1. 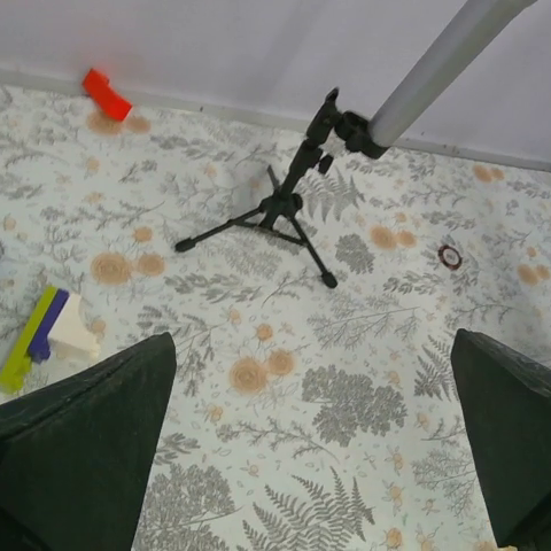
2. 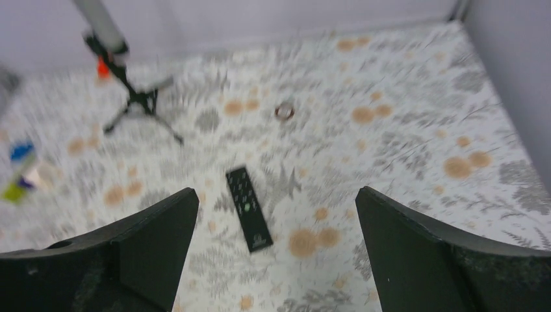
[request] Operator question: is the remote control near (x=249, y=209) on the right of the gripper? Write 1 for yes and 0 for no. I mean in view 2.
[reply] 0
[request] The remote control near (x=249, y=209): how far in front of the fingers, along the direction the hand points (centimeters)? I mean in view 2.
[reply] Close to 15.4 centimetres.
